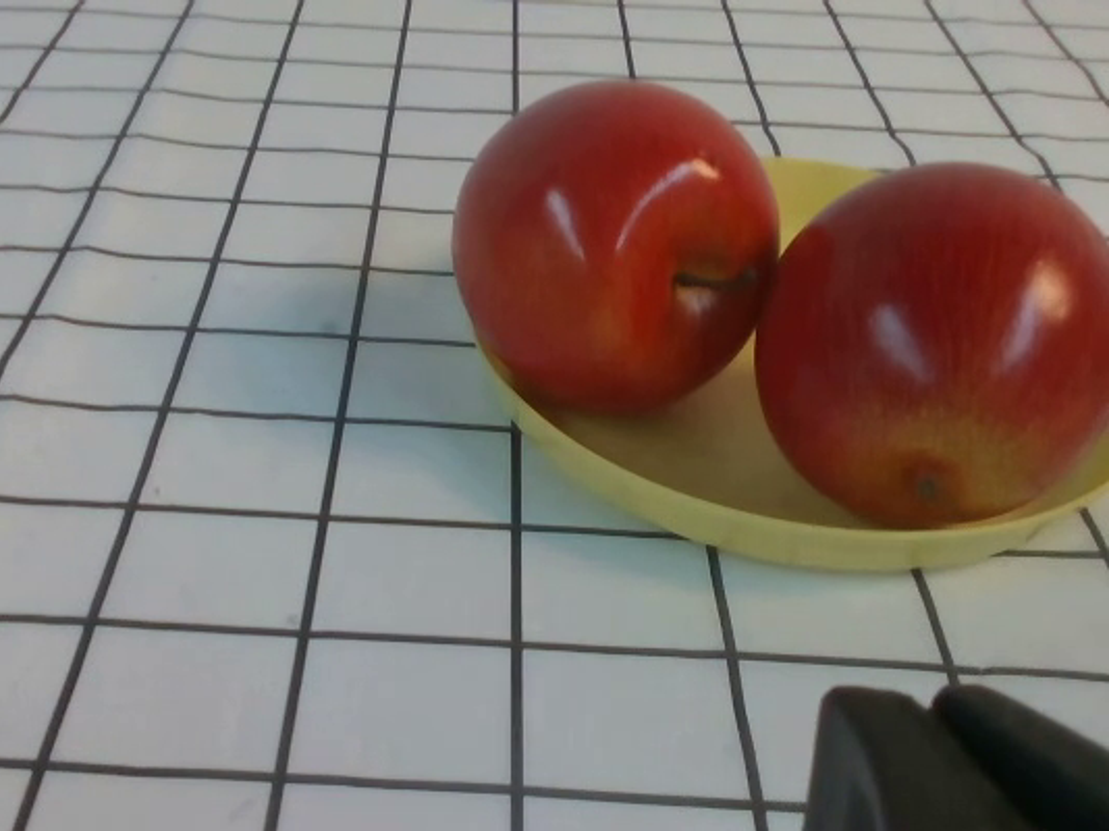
What width must the gripper clear to close on the apple at column 617, row 244? [inches] Return JSON.
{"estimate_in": 3.2}
What's the distance from my viewpoint to the apple at column 617, row 244? [inches] Return JSON.
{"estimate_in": 11.5}
